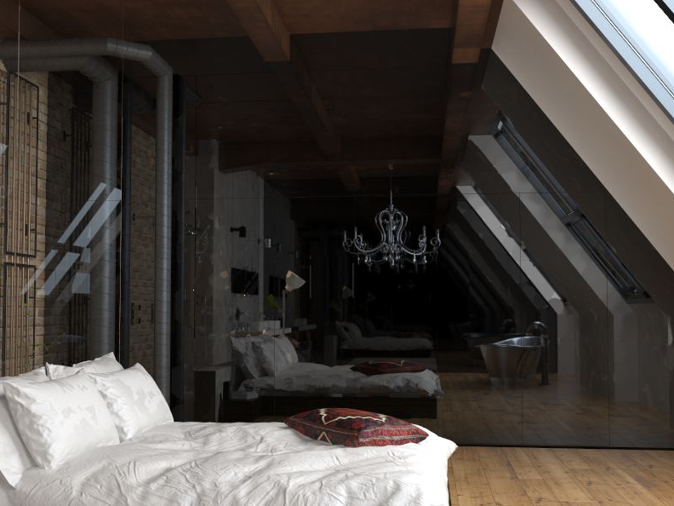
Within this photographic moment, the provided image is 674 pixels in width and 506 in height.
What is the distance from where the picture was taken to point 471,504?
4117mm

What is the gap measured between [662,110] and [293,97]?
9.53ft

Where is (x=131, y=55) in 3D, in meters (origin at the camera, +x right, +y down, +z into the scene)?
(-1.54, -1.48, 5.72)

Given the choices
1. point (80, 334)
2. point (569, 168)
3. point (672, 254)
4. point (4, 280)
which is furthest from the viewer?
point (569, 168)

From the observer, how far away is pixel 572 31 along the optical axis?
197 inches

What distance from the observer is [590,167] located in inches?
235

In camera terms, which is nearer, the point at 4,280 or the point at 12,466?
the point at 12,466

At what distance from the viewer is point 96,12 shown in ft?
16.8

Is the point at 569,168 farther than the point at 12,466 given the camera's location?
Yes

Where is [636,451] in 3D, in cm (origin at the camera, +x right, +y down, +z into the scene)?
(228, 150, 568)

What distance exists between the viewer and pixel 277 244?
6.23 meters

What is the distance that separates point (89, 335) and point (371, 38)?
3.27 metres

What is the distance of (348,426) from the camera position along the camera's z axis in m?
3.76

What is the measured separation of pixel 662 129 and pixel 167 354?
399cm

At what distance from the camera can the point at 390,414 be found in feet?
19.8

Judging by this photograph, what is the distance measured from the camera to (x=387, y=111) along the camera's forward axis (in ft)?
20.4

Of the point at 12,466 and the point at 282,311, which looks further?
the point at 282,311

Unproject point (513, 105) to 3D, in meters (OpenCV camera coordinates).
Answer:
(1.42, -1.18, 6.09)

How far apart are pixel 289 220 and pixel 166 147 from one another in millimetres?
1156

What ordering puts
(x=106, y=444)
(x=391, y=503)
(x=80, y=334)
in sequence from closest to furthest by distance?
(x=391, y=503) < (x=106, y=444) < (x=80, y=334)

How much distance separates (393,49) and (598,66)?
184cm

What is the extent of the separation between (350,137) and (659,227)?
2472 millimetres

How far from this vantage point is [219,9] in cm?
584
